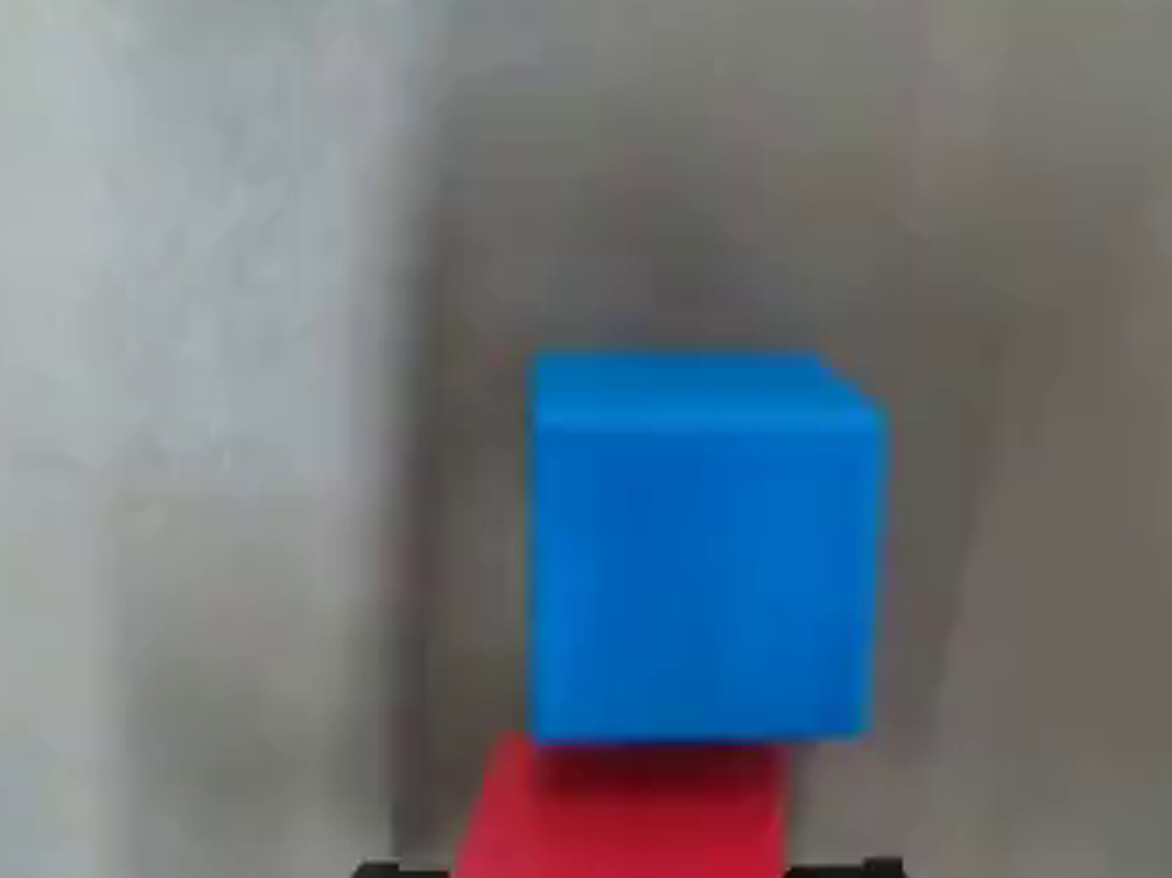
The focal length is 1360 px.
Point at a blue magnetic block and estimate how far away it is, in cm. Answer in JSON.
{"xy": [711, 487], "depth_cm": 13.2}
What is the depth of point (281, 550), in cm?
16.1
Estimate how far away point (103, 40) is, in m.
0.144
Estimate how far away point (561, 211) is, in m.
0.155
